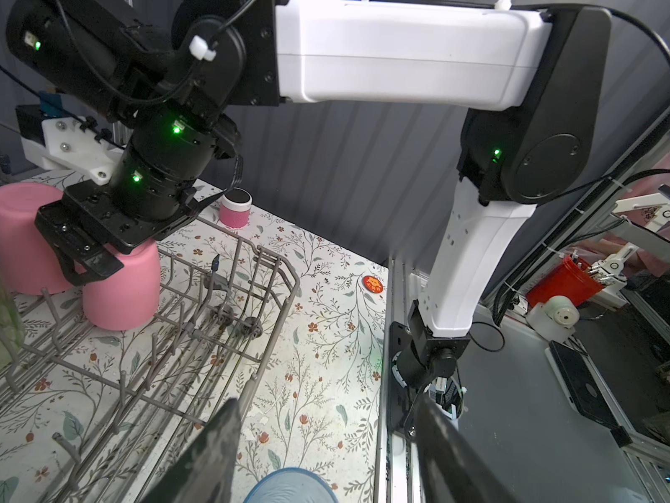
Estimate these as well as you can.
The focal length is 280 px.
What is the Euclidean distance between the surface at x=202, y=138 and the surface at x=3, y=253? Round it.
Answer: About 27 cm.
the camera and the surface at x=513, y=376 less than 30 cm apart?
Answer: No.
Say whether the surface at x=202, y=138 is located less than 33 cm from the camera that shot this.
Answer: Yes.
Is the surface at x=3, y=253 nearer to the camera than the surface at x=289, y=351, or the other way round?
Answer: The surface at x=3, y=253.
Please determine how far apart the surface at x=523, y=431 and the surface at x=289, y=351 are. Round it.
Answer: About 43 cm.
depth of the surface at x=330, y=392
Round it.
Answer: About 42 cm.
